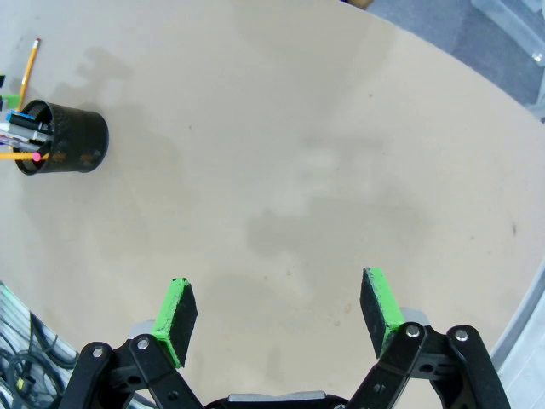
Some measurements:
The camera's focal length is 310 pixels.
For this photo, is the spot at pixel column 339, row 149 or the spot at pixel column 56, row 324 closer to the camera?
the spot at pixel column 339, row 149

distance from camera to the spot at pixel column 43, row 58?
around 344 mm

What depth does the camera see the spot at pixel column 408, row 129 at?
around 301 mm

Checking: how far is the spot at pixel column 426, row 386 from my camera right now?
around 330 mm

Give me the range from the camera to the spot at pixel column 118, row 59.
around 329 mm

What's the range from the camera to the spot at pixel column 71, row 42?
around 335 mm

